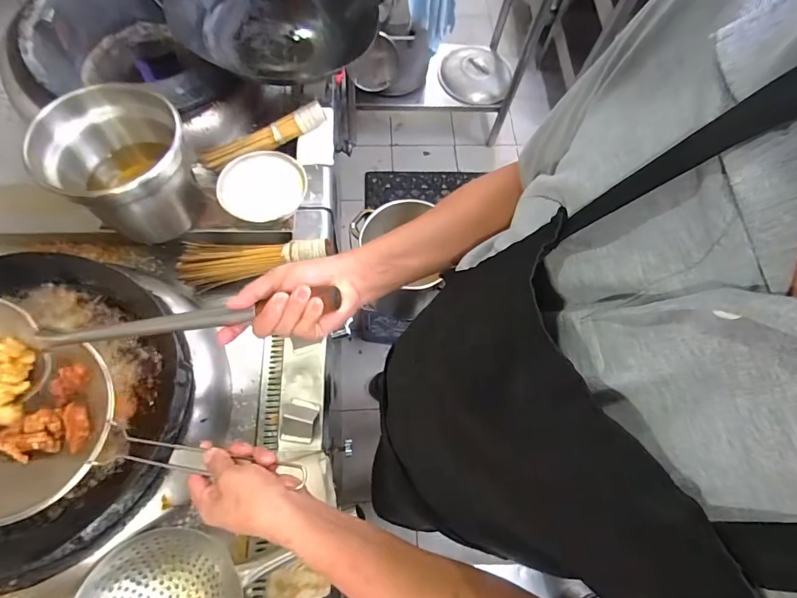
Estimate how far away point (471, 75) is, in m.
1.62
